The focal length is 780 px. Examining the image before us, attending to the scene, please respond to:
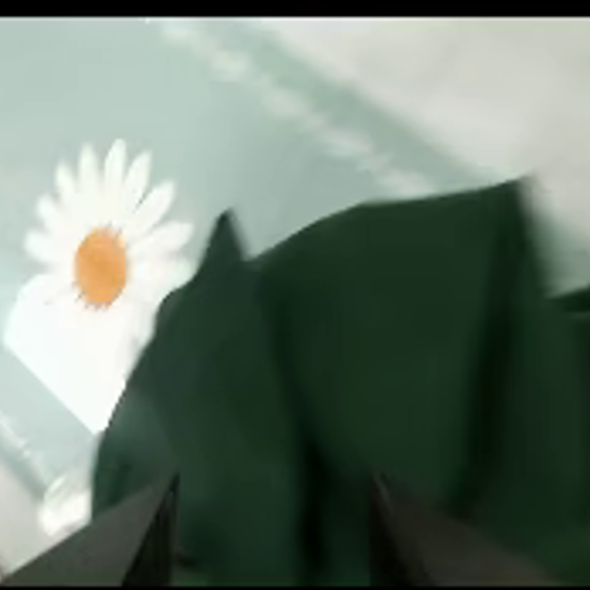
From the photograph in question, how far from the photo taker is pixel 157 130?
39.9 cm

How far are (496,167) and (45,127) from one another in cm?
26.6

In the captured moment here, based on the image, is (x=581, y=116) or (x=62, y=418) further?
(x=62, y=418)

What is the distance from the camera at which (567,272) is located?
291 millimetres

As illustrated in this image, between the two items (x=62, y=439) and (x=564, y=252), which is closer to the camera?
(x=564, y=252)

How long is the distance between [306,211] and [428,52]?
82 mm

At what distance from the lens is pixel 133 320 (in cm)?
40.9

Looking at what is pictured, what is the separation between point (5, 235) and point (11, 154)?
48 mm

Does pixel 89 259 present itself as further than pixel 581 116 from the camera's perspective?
Yes

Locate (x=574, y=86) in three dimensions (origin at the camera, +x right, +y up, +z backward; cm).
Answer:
(10.0, 7.5, -29.0)

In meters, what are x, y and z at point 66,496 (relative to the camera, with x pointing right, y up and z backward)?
(-0.132, -0.117, -0.438)

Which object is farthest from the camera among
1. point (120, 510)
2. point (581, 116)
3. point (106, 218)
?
point (106, 218)

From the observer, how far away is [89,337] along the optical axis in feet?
1.402

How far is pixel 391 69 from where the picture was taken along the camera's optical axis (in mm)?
329

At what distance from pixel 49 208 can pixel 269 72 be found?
162mm

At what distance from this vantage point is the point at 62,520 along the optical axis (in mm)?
441

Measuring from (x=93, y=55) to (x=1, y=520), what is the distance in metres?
0.284

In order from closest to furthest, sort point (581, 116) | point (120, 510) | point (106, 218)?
1. point (120, 510)
2. point (581, 116)
3. point (106, 218)

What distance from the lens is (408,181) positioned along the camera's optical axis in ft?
1.064

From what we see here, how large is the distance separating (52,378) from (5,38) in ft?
0.667

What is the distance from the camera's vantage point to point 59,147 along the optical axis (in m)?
0.440

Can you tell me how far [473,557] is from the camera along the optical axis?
14.0 cm

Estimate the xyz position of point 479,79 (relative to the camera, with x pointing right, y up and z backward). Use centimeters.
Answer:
(7.1, 8.3, -30.8)
